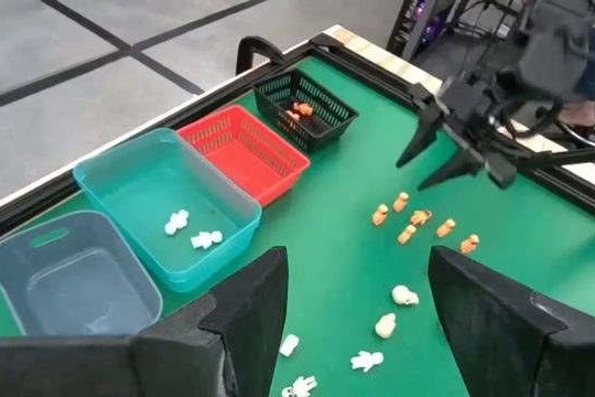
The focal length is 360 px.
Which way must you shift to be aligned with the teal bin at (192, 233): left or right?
left
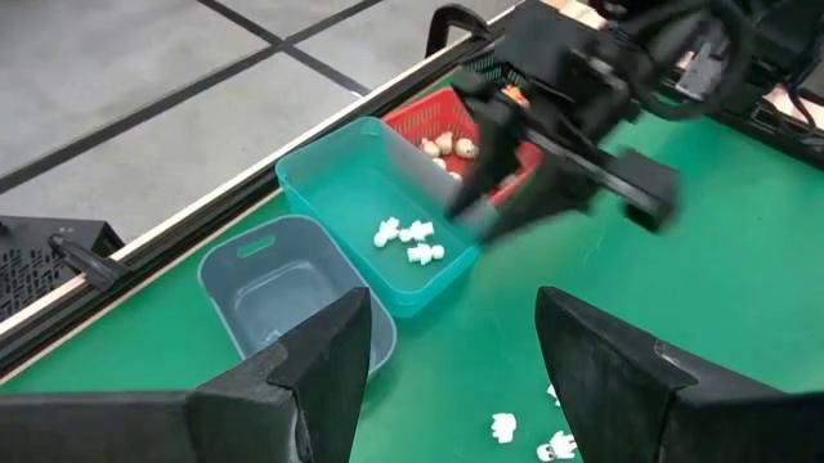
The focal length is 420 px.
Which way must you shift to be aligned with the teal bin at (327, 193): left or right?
left
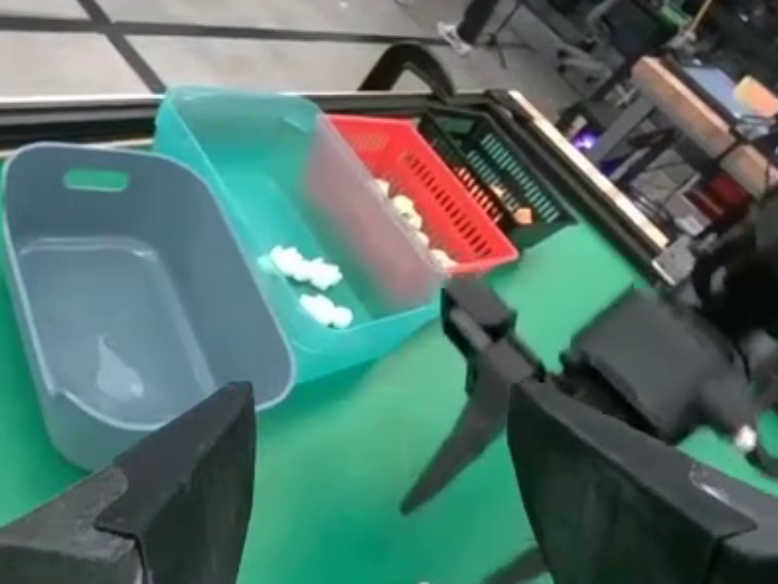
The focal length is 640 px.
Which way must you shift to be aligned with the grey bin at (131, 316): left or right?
left
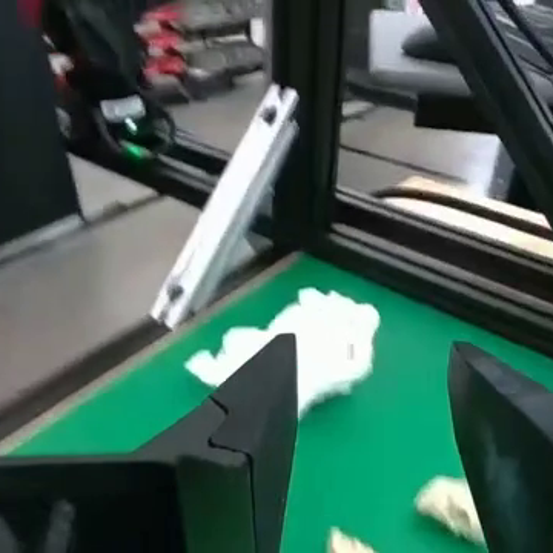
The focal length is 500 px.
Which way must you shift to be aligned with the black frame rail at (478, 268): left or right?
right
